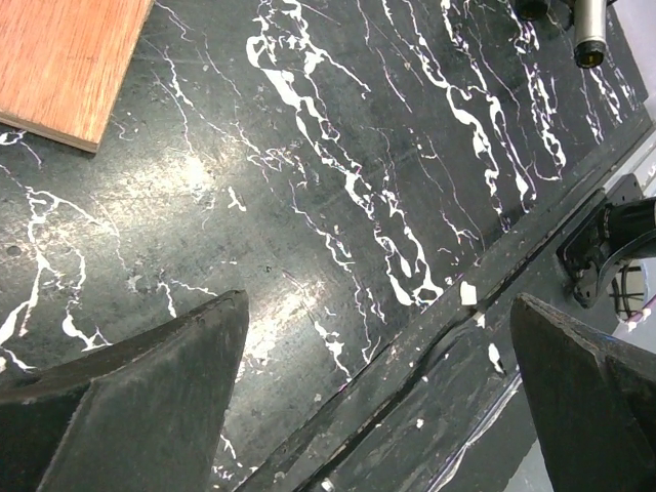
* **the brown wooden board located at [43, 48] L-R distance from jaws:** 0.153 m to the left.
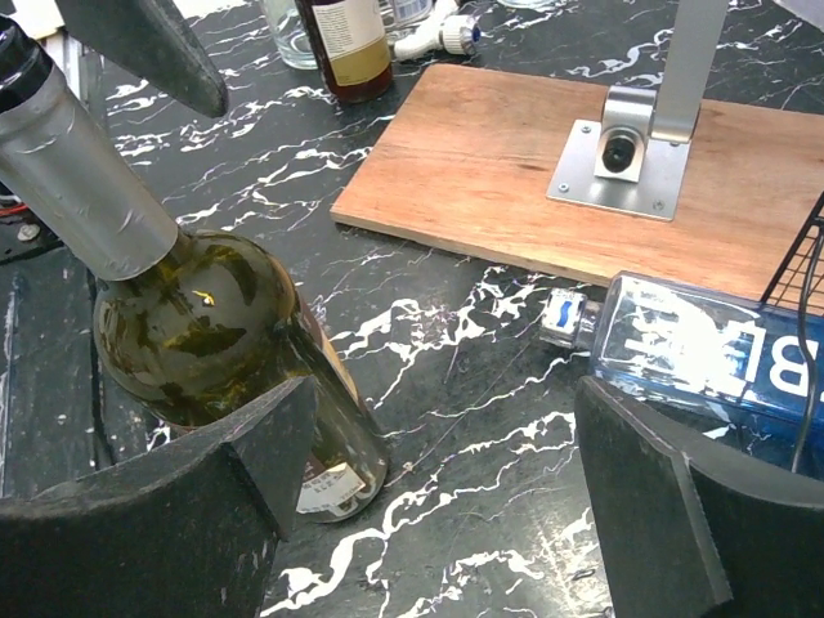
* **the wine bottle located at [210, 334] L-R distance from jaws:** 0.081 m to the left.
